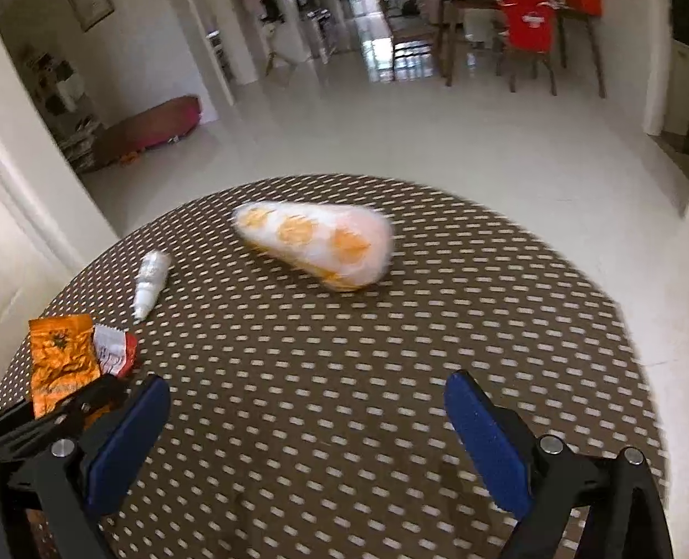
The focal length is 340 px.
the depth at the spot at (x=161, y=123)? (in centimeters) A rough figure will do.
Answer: The depth is 240 cm.
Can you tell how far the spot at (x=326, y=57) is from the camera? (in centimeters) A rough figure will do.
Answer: Looks like 354 cm.
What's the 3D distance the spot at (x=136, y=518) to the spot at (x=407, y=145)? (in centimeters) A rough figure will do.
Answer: It's about 190 cm.
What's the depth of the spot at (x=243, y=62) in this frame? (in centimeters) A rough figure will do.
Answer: It's about 322 cm away.
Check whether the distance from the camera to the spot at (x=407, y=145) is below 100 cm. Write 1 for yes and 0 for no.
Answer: 0
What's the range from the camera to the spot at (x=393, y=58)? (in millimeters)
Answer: Maybe 2499 mm.
